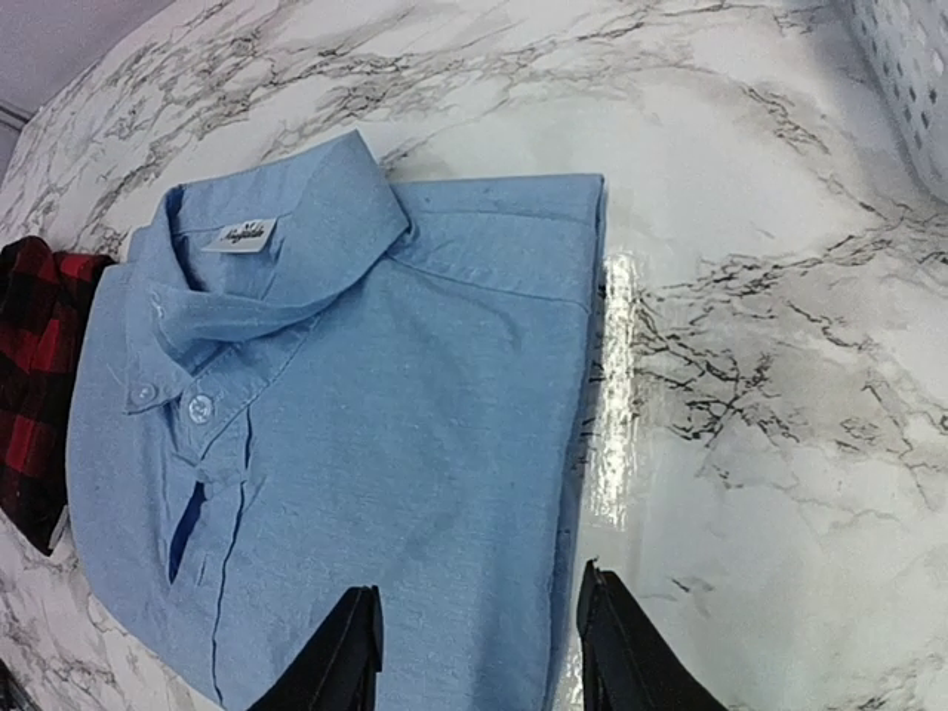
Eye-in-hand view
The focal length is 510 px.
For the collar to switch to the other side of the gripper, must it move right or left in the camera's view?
right

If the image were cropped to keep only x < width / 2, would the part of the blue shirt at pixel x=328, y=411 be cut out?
no

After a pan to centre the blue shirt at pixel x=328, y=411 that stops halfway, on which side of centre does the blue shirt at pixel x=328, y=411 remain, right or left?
left

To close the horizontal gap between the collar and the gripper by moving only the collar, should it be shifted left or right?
right

